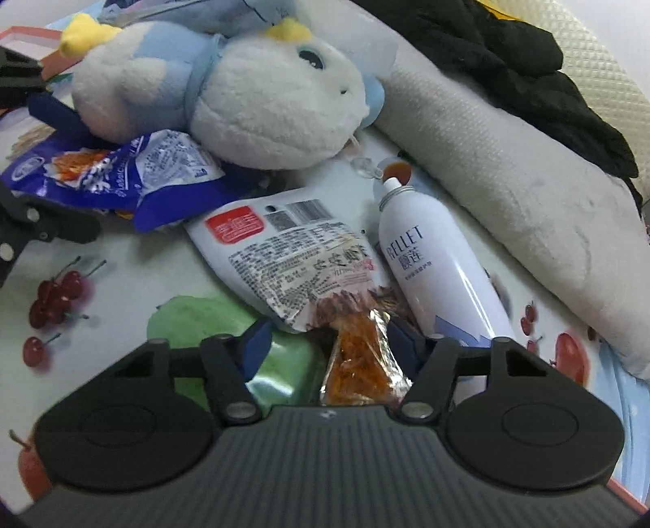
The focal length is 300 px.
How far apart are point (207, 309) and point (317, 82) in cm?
14.7

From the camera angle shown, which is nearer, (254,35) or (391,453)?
(391,453)

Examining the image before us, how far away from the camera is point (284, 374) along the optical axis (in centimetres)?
13.1

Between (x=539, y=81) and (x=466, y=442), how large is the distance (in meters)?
0.623

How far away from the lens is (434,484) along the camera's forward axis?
1.36 inches

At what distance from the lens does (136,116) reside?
152 millimetres

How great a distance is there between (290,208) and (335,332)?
91mm

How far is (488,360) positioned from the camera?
0.078 metres

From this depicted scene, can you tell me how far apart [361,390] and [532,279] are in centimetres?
27.6

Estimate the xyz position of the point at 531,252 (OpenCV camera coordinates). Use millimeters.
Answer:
(223, 2, 282)

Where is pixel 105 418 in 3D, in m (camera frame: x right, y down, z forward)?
(-0.046, 0.035, 0.041)

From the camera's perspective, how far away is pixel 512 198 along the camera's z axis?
26.8cm

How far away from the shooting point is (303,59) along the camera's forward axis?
6.46 inches

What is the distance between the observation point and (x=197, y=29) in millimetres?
149

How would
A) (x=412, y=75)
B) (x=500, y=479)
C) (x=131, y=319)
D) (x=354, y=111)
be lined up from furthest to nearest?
(x=412, y=75)
(x=354, y=111)
(x=131, y=319)
(x=500, y=479)

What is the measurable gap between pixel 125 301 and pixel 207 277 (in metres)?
0.054

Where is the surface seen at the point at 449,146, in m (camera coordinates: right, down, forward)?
(0.123, -0.107, 0.282)

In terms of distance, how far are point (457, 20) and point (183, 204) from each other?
0.476 meters

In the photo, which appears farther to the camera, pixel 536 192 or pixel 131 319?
pixel 536 192

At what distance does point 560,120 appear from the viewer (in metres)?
0.371

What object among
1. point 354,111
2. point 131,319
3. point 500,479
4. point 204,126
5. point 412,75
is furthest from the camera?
point 412,75

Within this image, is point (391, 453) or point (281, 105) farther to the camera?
point (281, 105)

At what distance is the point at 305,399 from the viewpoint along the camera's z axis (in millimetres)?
126
